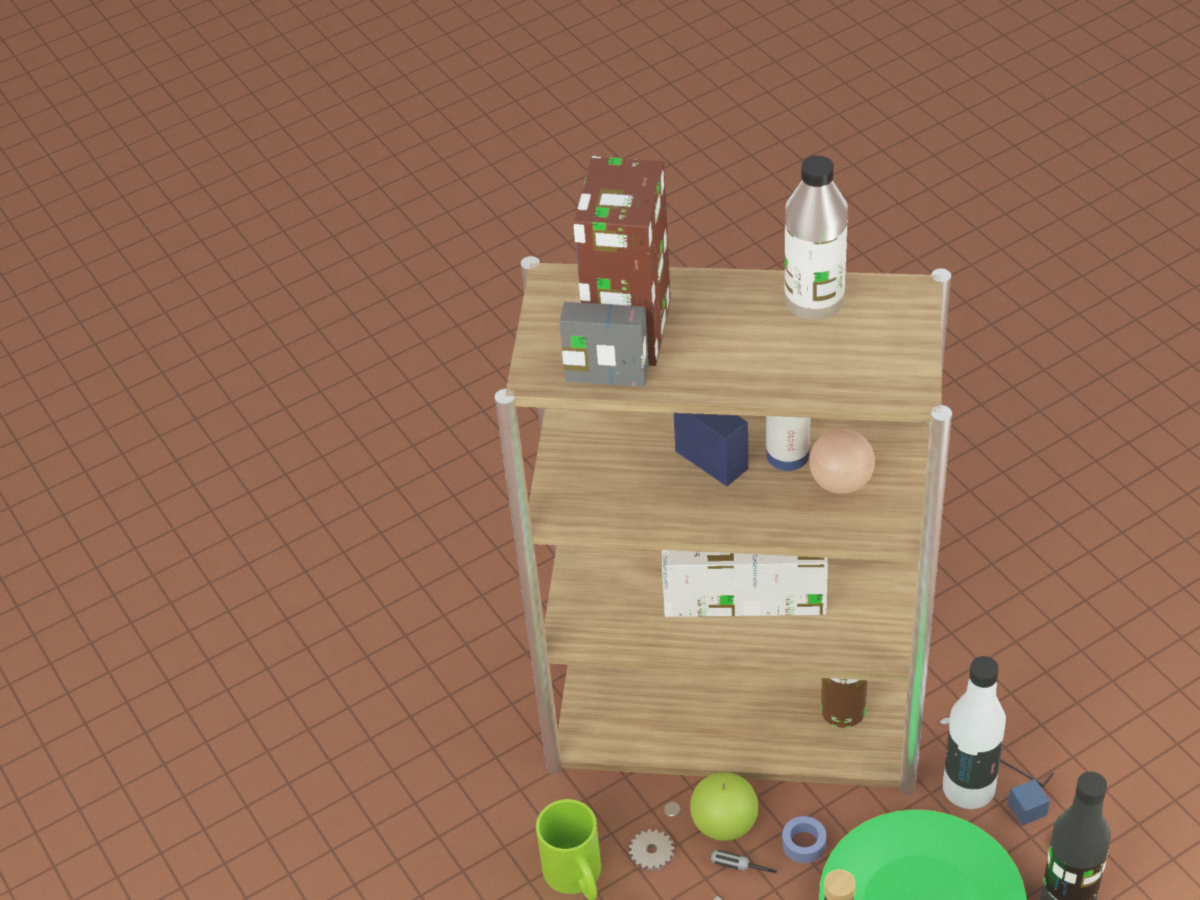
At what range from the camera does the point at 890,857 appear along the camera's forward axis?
2.34 m

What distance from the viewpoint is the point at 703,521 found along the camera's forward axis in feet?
7.03

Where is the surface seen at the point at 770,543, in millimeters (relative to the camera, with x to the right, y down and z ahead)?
(173, 95, 2117)

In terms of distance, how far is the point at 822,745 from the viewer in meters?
2.44

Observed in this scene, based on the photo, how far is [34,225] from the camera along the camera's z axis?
3.17 metres

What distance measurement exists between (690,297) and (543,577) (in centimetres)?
68.3

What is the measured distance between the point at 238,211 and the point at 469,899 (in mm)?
1260

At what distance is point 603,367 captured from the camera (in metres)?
1.98

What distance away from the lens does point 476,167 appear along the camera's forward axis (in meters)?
3.20

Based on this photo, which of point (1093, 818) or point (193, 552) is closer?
point (1093, 818)

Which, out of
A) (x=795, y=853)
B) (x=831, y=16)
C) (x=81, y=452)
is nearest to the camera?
(x=795, y=853)

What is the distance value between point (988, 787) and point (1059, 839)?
0.592 ft

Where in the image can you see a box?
(742, 584)

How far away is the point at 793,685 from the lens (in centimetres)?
250.1

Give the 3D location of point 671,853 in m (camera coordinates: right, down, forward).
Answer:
(0.081, 0.456, 2.361)

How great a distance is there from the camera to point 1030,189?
3.10 meters

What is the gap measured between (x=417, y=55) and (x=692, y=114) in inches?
18.89

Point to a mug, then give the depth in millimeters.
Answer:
(569, 847), 2379 millimeters

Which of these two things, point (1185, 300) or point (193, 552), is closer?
point (193, 552)
